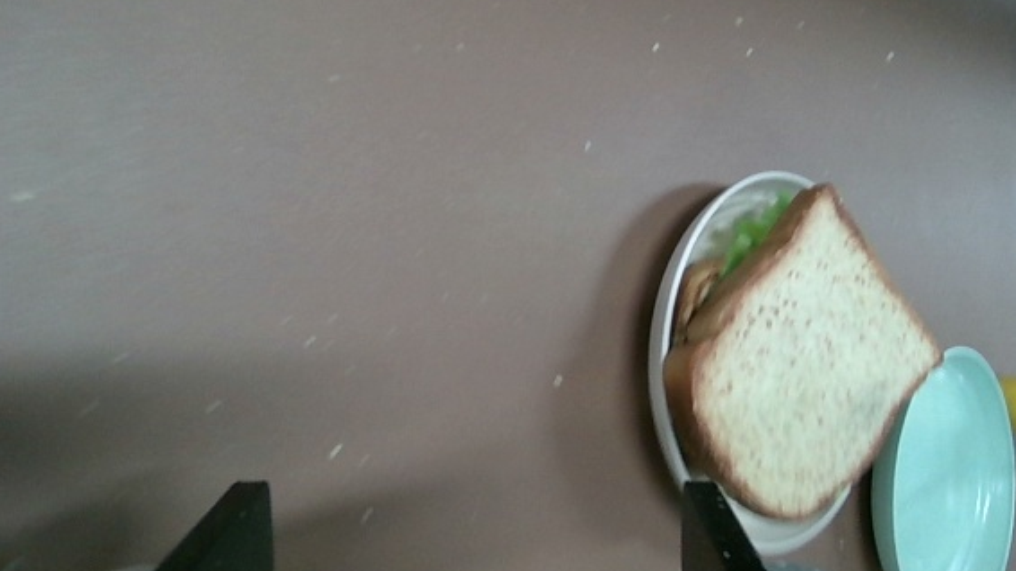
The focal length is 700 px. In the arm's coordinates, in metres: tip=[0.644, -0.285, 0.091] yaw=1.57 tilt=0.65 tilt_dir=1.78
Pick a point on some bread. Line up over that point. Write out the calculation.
Bread: pixel (797, 367)
Going straight down, the gripper lands at: (324, 420)
Offset right in the picture ~ 0.215 m
Offset up in the picture ~ 0.001 m
Picture right, in the arm's axes = (cos(yaw), sin(yaw)) = (cos(1.57), sin(1.57)) = (0.001, 1.000)
Picture up, in the arm's axes = (-sin(yaw), cos(yaw)) = (-1.000, 0.001)
Move = offset right * picture right + offset up * picture up = 0.215 * (0.001, 1.000) + 0.001 * (-1.000, 0.001) = (-0.001, 0.215) m
Goal = tip + move = (0.644, -0.285) + (-0.001, 0.215) = (0.643, -0.070) m
Distance to move = sqrt((-0.001)**2 + 0.215**2) = 0.215 m
Lined up already (within 0.02 m)? 0.215 >= 0.02, so no
